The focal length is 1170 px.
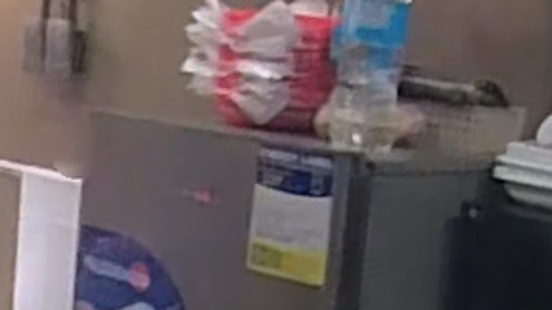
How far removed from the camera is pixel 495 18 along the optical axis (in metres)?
1.837

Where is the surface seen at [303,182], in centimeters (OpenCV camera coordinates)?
(3.2, 3.2, 135.7)

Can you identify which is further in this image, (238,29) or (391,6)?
(238,29)

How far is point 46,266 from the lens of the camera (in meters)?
2.520

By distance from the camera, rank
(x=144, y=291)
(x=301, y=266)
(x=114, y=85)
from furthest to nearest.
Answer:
(x=114, y=85)
(x=144, y=291)
(x=301, y=266)

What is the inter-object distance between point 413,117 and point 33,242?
49.78 inches

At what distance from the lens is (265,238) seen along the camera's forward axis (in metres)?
1.384

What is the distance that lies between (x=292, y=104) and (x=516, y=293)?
0.385m

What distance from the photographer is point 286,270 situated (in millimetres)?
1368

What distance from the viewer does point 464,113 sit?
159.6 cm

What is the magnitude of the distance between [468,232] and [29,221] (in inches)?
52.31

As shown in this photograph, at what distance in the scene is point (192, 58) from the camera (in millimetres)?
1610

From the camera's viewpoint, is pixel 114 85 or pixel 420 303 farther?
pixel 114 85

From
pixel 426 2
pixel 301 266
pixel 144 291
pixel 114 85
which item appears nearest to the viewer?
pixel 301 266

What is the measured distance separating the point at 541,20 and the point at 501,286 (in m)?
0.470

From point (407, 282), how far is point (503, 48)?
0.519 m

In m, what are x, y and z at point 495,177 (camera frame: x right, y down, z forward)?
(0.280, 0.028, 1.494)

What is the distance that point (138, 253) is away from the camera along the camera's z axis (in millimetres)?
1538

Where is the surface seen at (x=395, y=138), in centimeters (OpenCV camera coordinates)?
(14.8, -2.0, 145.0)

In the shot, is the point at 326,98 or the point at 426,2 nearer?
the point at 326,98

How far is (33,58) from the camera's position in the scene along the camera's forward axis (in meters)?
2.462

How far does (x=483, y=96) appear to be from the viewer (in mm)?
1622

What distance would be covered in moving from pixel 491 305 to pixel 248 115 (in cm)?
40.2
